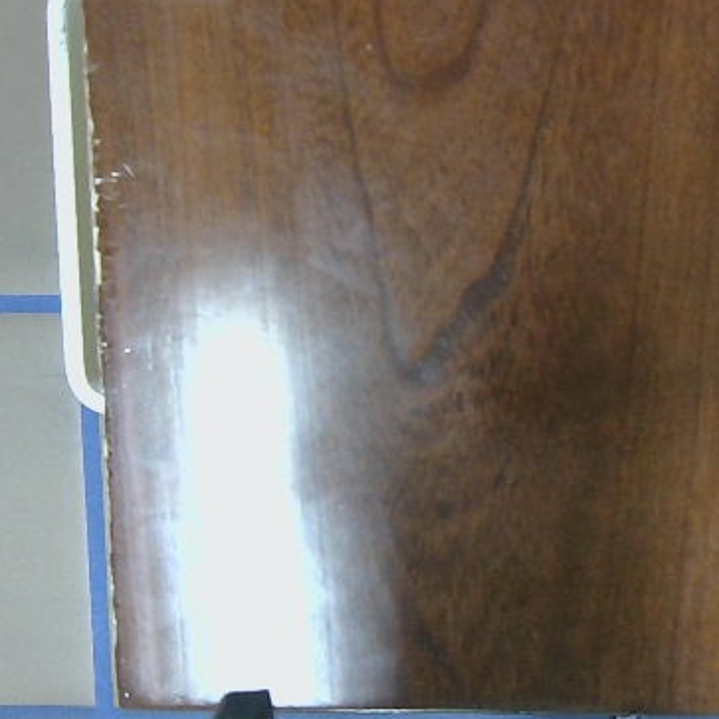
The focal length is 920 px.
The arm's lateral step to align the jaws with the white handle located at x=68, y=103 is 0.175 m left.
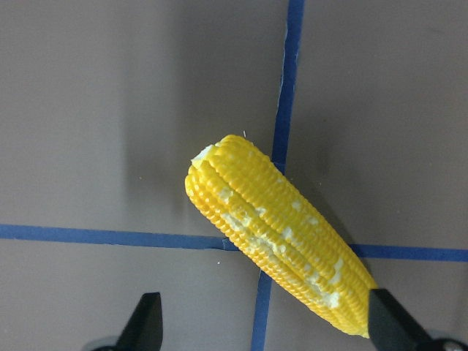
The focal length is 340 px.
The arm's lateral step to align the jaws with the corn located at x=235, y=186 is 0.013 m left.
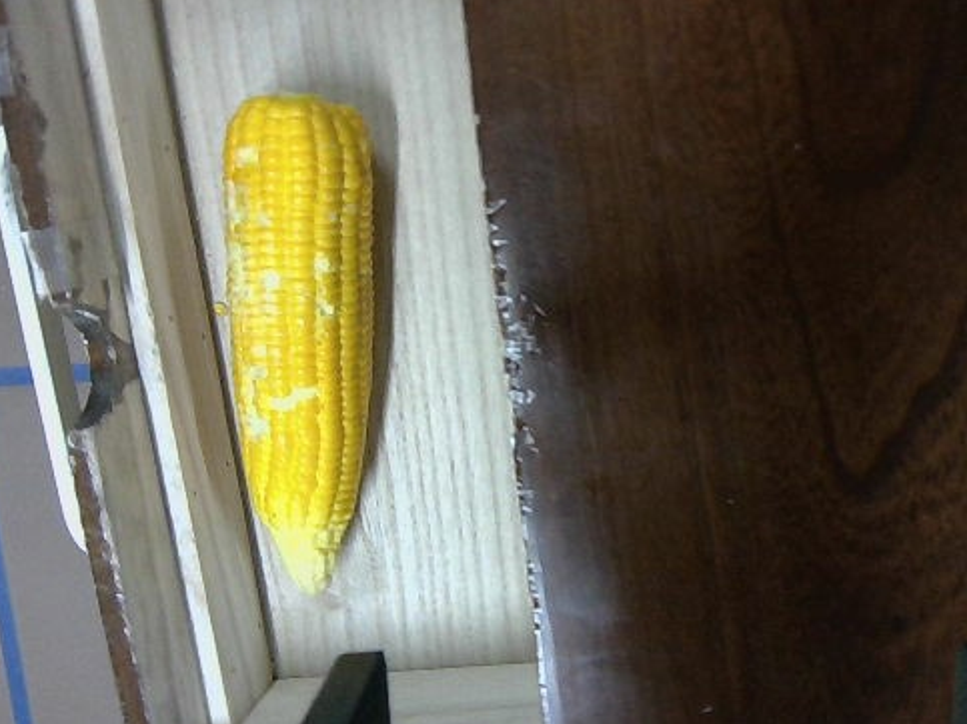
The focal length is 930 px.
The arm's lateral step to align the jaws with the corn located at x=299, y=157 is 0.107 m left.
